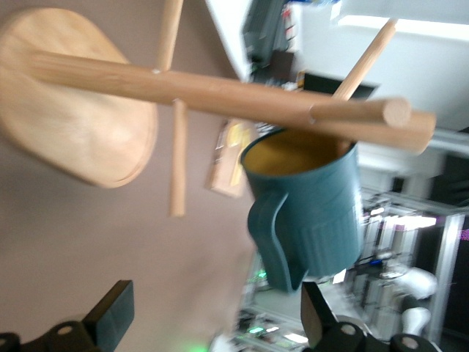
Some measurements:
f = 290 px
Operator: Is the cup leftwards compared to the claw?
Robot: no
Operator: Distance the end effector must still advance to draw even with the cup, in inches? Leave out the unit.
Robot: 0.9
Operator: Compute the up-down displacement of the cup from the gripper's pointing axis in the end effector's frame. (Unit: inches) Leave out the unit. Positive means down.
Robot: -1.5
